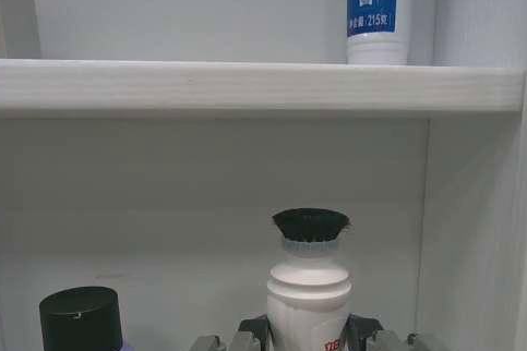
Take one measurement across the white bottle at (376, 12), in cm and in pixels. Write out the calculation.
True span ≈ 3.2 cm
Edge pixels: (348, 12), (410, 14)
Span in pixels = √((410 − 348)² + (14 − 12)²) = 62 px
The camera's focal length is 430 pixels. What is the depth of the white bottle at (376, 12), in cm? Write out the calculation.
Distance from the camera = focal length × true span ÷ span in pixels = 430 × 3.2 ÷ 62 = 22.2 cm
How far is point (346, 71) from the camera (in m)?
0.166
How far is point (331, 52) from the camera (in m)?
0.246
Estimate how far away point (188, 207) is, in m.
0.263
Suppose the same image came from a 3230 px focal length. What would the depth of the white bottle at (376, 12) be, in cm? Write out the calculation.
Distance from the camera = focal length × true span ÷ span in pixels = 3230 × 3.2 ÷ 62 = 166.7 cm
